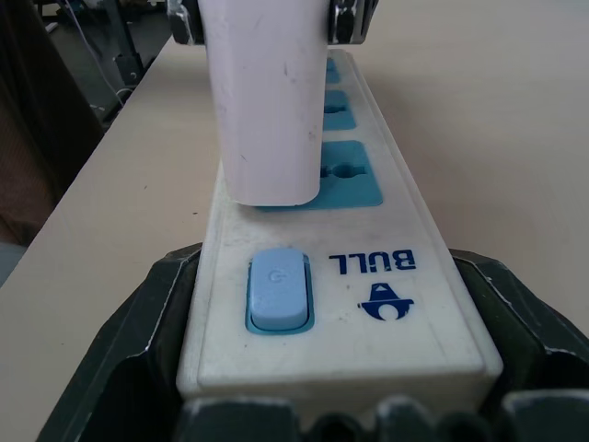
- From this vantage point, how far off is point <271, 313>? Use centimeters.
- Maybe 6.5cm.
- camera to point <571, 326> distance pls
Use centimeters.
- Somewhere near 6.2cm.
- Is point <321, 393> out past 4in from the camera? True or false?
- False.
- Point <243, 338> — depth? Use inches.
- Somewhere near 2.6in.
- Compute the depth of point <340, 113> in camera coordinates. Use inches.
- 5.1in from the camera.
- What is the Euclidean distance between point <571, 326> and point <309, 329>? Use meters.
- Estimated: 0.045m.
